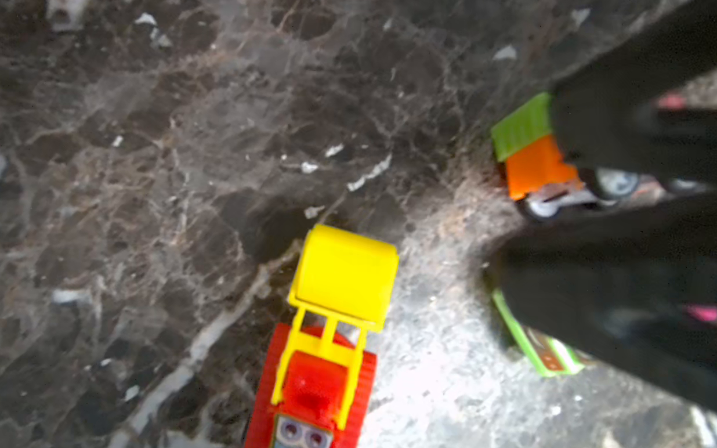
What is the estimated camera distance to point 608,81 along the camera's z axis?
0.080 metres

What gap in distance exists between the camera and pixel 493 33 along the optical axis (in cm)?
14.4

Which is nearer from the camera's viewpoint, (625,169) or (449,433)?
(625,169)

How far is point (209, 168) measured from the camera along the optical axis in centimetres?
11.6

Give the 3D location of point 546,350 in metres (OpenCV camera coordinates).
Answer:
(0.054, 0.036, 0.126)

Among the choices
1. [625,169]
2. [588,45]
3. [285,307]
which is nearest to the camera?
[625,169]

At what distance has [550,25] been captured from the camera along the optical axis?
15.0 cm

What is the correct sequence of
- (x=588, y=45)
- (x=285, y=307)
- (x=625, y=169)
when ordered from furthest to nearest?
(x=588, y=45) > (x=285, y=307) > (x=625, y=169)

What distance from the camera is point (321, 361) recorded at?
0.093 meters

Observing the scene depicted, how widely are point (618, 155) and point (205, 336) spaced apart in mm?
109

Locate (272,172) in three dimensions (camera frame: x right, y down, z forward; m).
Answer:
(-0.028, -0.015, 0.121)

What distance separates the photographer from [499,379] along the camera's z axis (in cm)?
13.7

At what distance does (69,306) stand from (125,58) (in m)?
0.072

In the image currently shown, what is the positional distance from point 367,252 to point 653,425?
0.125 m

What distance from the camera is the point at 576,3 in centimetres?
15.3

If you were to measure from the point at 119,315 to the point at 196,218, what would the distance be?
3.6 centimetres

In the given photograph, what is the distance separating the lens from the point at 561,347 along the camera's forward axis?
12.2 cm

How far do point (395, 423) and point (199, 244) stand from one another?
8.3 centimetres

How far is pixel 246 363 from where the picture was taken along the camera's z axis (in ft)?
0.378

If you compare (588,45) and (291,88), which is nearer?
(291,88)

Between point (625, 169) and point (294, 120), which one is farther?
point (294, 120)

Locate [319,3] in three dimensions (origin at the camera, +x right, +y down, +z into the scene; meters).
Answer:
(-0.014, -0.064, 0.129)

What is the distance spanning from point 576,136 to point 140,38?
0.385ft
